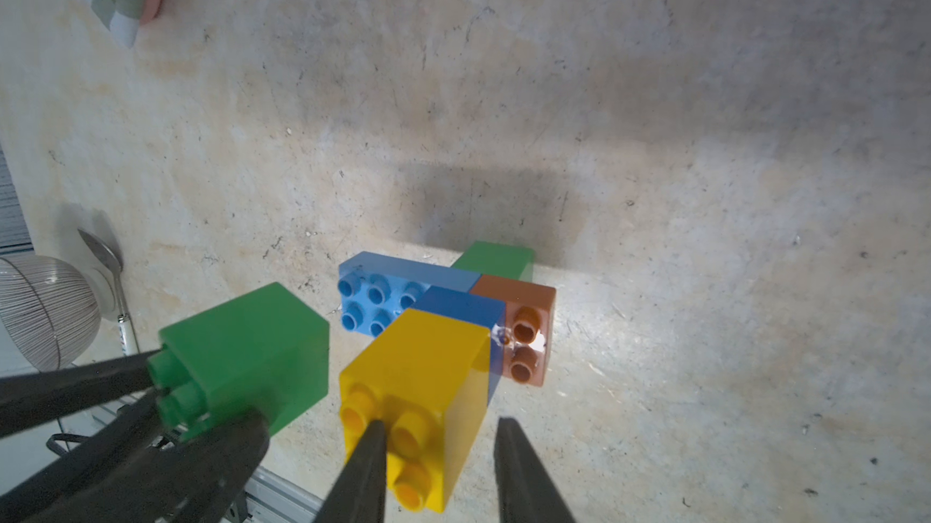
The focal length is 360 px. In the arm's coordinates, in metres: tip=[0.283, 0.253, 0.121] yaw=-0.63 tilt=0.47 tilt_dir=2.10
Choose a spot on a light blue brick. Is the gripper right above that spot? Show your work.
Light blue brick: pixel (382, 284)
Spot straight below the gripper: (448, 427)
Gap right in the picture ≈ -0.056 m
Gap up in the picture ≈ 0.005 m
Picture right, in the arm's axes = (cos(yaw), sin(yaw)) = (cos(-0.63), sin(-0.63)) = (0.808, -0.589)
Picture up, in the arm's axes = (-sin(yaw), cos(yaw)) = (0.589, 0.808)
Move = gap right * picture right + gap up * picture up = -0.056 * (0.808, -0.589) + 0.005 * (0.589, 0.808) = (-0.042, 0.037) m
Target = tip + move = (0.283, 0.253) + (-0.042, 0.037) = (0.241, 0.290) m
Length of the move = sqrt((-0.042)^2 + 0.037^2) = 0.056 m
Lined up (within 0.02 m)? 0.056 >= 0.02, so no
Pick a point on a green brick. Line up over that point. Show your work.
Green brick: pixel (507, 261)
Spot straight below the gripper: (448, 427)
Gap right in the picture ≈ -0.011 m, ignoring height (the point only appears right of the landing spot because of the viewpoint)
Gap up in the picture ≈ 0.008 m
Picture right, in the arm's axes = (cos(yaw), sin(yaw)) = (cos(-0.63), sin(-0.63)) = (0.808, -0.589)
Picture up, in the arm's axes = (-sin(yaw), cos(yaw)) = (0.589, 0.808)
Move = gap right * picture right + gap up * picture up = -0.011 * (0.808, -0.589) + 0.008 * (0.589, 0.808) = (-0.004, 0.013) m
Target = tip + move = (0.283, 0.253) + (-0.004, 0.013) = (0.279, 0.266) m
Length of the move = sqrt((-0.004)^2 + 0.013^2) = 0.014 m
Lined up already (within 0.02 m)? 0.014 < 0.02, so yes
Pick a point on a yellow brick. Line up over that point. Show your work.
Yellow brick: pixel (414, 382)
Spot straight below the gripper: (448, 427)
Gap right in the picture ≈ -0.009 m
Gap up in the picture ≈ 0.011 m
Picture right, in the arm's axes = (cos(yaw), sin(yaw)) = (cos(-0.63), sin(-0.63)) = (0.808, -0.589)
Picture up, in the arm's axes = (-sin(yaw), cos(yaw)) = (0.589, 0.808)
Move = gap right * picture right + gap up * picture up = -0.009 * (0.808, -0.589) + 0.011 * (0.589, 0.808) = (-0.001, 0.014) m
Target = tip + move = (0.283, 0.253) + (-0.001, 0.014) = (0.282, 0.267) m
Length of the move = sqrt((-0.001)^2 + 0.014^2) = 0.014 m
Lined up already (within 0.02 m)? 0.014 < 0.02, so yes
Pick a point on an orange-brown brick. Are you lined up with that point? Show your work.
Orange-brown brick: pixel (529, 299)
Spot straight below the gripper: (448, 427)
Gap right in the picture ≈ 0.008 m
Gap up in the picture ≈ 0.009 m
Picture right, in the arm's axes = (cos(yaw), sin(yaw)) = (cos(-0.63), sin(-0.63)) = (0.808, -0.589)
Picture up, in the arm's axes = (-sin(yaw), cos(yaw)) = (0.589, 0.808)
Move = gap right * picture right + gap up * picture up = 0.008 * (0.808, -0.589) + 0.009 * (0.589, 0.808) = (0.012, 0.003) m
Target = tip + move = (0.283, 0.253) + (0.012, 0.003) = (0.295, 0.256) m
Length of the move = sqrt(0.012^2 + 0.003^2) = 0.012 m
Lined up (within 0.02 m)? 0.012 < 0.02, so yes
